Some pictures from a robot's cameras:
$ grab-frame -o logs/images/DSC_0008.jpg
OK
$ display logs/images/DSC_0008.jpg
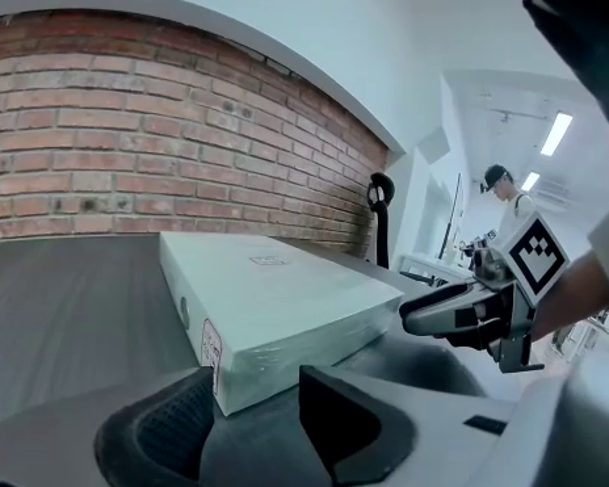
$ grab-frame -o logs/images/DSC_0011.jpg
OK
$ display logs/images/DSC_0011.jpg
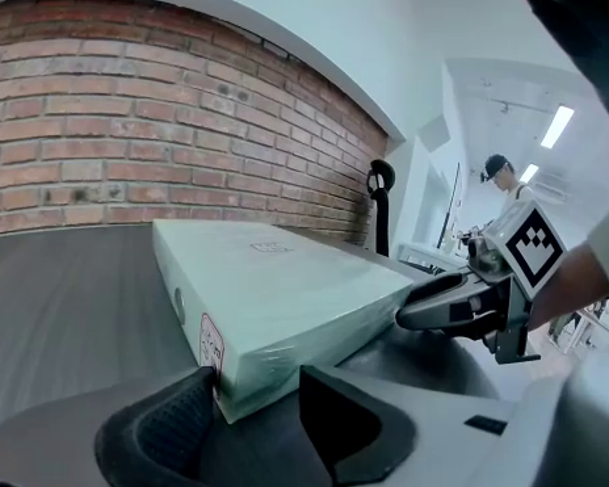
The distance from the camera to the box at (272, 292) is 5 inches.
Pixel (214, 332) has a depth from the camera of 4 inches.
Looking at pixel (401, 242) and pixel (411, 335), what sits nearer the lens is pixel (411, 335).
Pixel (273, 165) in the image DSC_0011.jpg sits 29 inches from the camera.
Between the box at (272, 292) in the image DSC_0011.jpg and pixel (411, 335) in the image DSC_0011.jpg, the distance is 8 inches.
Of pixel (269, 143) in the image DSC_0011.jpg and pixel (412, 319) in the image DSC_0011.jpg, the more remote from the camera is pixel (269, 143) in the image DSC_0011.jpg.
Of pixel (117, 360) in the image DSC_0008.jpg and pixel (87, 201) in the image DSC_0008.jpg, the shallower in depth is pixel (117, 360) in the image DSC_0008.jpg.
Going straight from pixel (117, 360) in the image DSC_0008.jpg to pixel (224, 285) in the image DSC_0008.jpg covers 4 inches.
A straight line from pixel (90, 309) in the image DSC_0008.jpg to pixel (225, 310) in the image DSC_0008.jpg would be 7 inches long.
